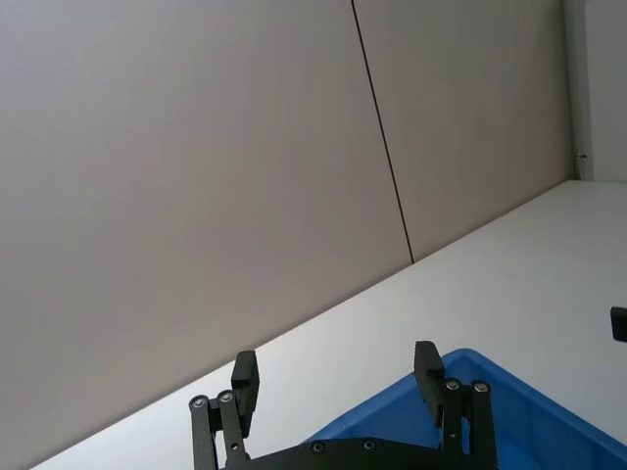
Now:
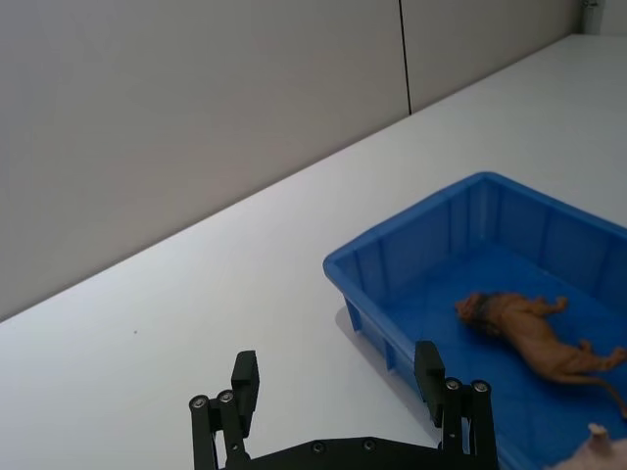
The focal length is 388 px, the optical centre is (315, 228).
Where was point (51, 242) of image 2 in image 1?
[48, 402]
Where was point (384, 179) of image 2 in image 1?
[379, 337]
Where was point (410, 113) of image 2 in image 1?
[413, 261]
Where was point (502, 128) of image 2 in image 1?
[500, 281]
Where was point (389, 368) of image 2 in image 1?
out of view
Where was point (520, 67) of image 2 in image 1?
[521, 212]
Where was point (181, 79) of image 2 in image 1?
[187, 248]
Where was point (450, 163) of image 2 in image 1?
[446, 320]
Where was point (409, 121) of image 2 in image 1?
[411, 271]
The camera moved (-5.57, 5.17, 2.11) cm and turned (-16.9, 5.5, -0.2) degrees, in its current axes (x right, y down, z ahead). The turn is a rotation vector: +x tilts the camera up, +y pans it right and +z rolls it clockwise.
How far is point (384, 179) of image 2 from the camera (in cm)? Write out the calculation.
In image 1: (379, 337)
Lens distortion: small
Without the rotation = (379, 337) rotated by (16.9, -5.5, 0.2) degrees = (339, 219)
Parallax in x = 339 - 384 = -45 px
Pixels from centre = 339 - 315 = 24 px
Depth = (focal length * move right - pixels from centre * move ahead) / parallax = (388 * (-5.57) - 24 * 2.11) / (-45) = (-2161.16 - 50.64) / (-45) = -2211.8 / (-45) = 49.2 cm
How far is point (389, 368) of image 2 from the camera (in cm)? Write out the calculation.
In image 1: out of view, so can't triangulate
Depth by eye ~ 28.0 cm
